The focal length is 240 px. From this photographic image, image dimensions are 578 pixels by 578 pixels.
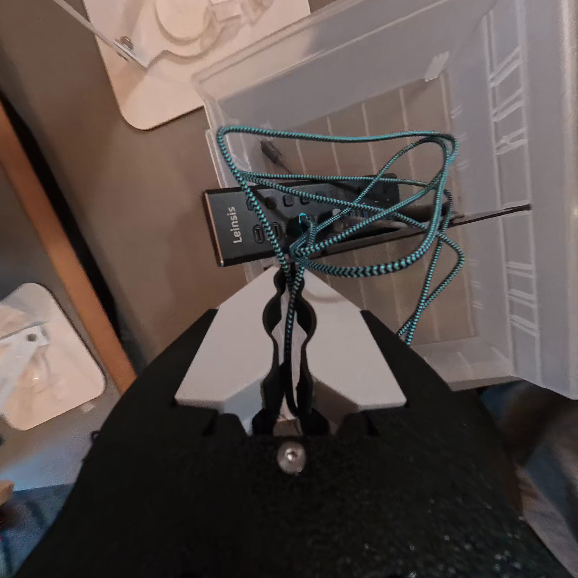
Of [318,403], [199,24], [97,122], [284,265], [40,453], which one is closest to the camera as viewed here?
[318,403]

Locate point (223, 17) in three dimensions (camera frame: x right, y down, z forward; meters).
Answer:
(-0.063, -0.260, 0.233)

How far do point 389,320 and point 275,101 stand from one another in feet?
0.809

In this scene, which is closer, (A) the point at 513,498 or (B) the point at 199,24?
(A) the point at 513,498

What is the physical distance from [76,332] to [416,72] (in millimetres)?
467

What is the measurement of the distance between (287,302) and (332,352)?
149 mm

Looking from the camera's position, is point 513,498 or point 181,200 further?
point 181,200

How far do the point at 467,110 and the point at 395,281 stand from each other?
16.1 cm

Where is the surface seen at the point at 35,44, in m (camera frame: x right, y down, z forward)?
(-0.300, -0.289, 0.286)

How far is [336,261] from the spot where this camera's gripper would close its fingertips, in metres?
0.139

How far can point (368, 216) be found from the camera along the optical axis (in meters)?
0.176

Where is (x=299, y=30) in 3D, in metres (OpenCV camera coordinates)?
(0.007, -0.160, 0.150)

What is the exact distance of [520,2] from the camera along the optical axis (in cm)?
14.4

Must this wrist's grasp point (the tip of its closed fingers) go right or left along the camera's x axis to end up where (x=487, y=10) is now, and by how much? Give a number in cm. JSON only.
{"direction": "right", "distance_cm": 13.5}

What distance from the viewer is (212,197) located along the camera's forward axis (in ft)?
0.483

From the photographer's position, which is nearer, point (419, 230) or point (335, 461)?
point (335, 461)

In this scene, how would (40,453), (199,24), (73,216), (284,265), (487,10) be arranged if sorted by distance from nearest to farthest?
(284,265) → (487,10) → (199,24) → (73,216) → (40,453)

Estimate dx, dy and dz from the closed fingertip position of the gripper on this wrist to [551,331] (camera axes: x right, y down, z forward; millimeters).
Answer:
(191, 46, 25)

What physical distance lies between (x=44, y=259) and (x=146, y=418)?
0.358 metres

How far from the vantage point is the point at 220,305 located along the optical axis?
3.84 inches

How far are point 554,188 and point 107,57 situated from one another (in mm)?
431

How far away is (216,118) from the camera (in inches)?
7.33

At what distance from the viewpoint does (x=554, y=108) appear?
0.458 ft

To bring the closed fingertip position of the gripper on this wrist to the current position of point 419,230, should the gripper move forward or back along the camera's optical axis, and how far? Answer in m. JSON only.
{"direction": "forward", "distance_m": 0.056}

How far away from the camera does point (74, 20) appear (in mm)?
272

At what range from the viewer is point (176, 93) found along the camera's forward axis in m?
0.264

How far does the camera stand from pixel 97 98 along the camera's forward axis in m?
0.287
